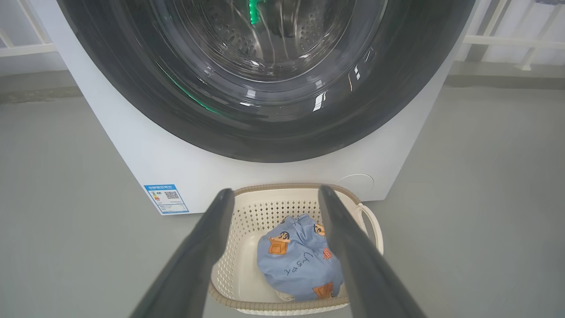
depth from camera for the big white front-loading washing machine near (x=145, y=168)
roughly 43.2 cm

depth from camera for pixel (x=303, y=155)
roughly 38.5 cm

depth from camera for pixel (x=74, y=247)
roughly 50.0 cm

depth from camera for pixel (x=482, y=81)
roughly 116.8 cm

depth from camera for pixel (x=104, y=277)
roughly 45.4 cm

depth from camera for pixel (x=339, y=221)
roughly 8.2 cm

